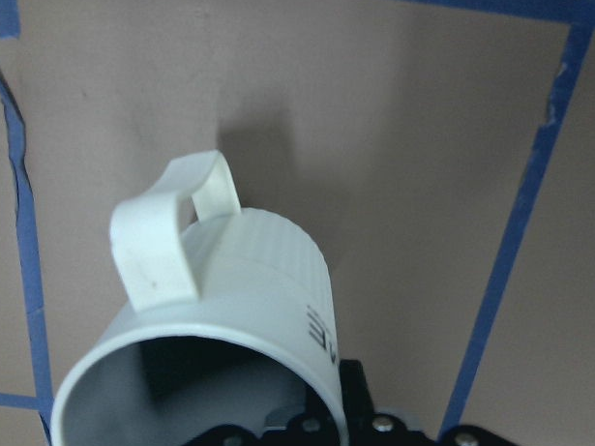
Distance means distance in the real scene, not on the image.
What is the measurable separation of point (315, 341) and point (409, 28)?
6.30 inches

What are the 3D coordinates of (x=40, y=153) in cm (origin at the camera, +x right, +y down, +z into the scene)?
(-13.6, -3.7, 23.7)

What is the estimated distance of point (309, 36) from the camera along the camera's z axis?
215mm

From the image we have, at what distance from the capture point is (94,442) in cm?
13.4

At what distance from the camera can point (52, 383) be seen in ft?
0.936

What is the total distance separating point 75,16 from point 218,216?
0.125 meters

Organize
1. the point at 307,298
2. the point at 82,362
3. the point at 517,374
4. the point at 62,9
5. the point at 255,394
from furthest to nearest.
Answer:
the point at 517,374 > the point at 62,9 > the point at 255,394 > the point at 307,298 > the point at 82,362

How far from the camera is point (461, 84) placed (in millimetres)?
219

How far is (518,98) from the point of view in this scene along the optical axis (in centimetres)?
22.0

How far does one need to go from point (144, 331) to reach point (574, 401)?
0.285 m

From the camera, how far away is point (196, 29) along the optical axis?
216mm

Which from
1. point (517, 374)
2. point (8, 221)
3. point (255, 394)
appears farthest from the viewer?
point (517, 374)

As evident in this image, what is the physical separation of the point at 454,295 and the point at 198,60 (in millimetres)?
188

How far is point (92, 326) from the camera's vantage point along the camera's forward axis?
0.270m

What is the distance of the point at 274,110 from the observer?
8.92 inches

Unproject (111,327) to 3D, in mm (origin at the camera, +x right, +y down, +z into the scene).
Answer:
(-50, 28, 121)

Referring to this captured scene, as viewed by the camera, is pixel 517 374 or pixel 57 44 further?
pixel 517 374

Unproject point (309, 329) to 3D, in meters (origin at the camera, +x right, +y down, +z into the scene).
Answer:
(0.003, 0.030, 0.128)

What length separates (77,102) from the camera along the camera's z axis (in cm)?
22.8

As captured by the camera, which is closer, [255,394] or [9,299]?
[255,394]

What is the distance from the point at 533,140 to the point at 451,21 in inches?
2.87

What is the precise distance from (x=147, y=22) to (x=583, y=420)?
347mm

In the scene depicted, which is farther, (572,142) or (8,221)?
(8,221)
